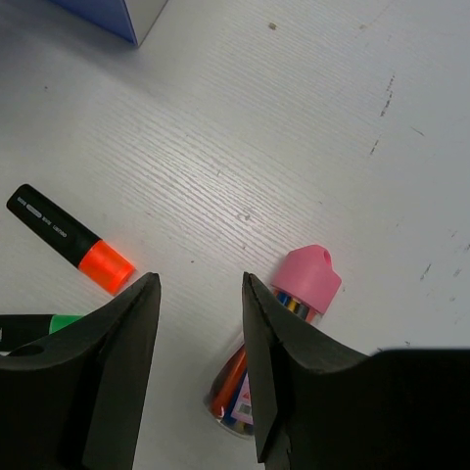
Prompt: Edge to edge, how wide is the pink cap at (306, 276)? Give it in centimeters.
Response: 4.0 cm or so.

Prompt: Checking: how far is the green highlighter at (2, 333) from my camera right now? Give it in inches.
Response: 10.6 in, roughly.

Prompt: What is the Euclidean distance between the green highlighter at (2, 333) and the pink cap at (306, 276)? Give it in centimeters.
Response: Roughly 21.6 cm.

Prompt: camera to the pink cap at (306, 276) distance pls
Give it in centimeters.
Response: It's roughly 25.1 cm from the lens.

